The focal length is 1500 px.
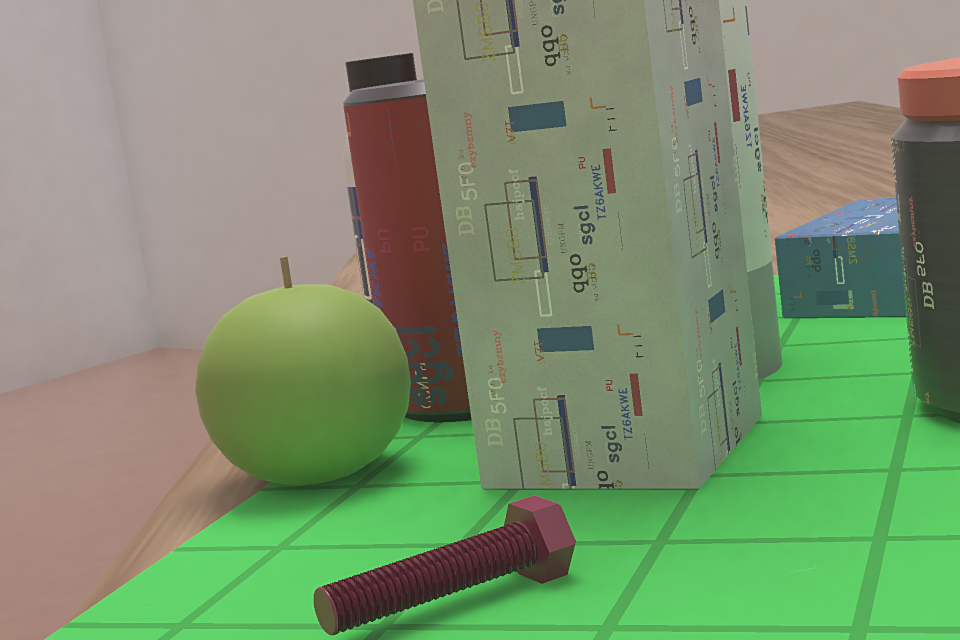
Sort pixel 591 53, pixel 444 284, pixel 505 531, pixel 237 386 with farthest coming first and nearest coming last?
pixel 444 284 → pixel 237 386 → pixel 591 53 → pixel 505 531

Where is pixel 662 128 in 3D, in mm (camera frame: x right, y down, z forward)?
(50, -52, 410)

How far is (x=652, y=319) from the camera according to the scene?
420 millimetres

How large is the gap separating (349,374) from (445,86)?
0.307 ft

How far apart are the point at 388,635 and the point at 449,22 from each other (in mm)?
175

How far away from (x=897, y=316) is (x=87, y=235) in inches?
160.50

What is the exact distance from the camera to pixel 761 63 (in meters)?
3.078

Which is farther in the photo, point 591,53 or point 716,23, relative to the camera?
point 716,23

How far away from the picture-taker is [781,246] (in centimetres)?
63.5

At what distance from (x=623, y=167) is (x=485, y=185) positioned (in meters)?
0.042

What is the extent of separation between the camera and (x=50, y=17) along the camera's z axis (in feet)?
14.272

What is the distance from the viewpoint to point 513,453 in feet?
1.467

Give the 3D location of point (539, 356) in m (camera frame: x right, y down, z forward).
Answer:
(0.017, 0.011, 0.437)

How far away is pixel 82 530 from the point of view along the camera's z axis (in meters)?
2.788

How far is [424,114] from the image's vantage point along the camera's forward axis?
0.518 meters

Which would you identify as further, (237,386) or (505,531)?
(237,386)

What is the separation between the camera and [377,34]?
375.7cm

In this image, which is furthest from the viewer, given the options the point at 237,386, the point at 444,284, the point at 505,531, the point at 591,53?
the point at 444,284

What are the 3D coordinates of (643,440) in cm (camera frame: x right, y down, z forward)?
(4.7, 3.4, 42.9)

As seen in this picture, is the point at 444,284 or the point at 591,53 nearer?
the point at 591,53

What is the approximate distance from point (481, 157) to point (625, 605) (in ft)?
0.470

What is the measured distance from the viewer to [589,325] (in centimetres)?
42.8

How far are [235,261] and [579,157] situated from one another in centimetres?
397.1
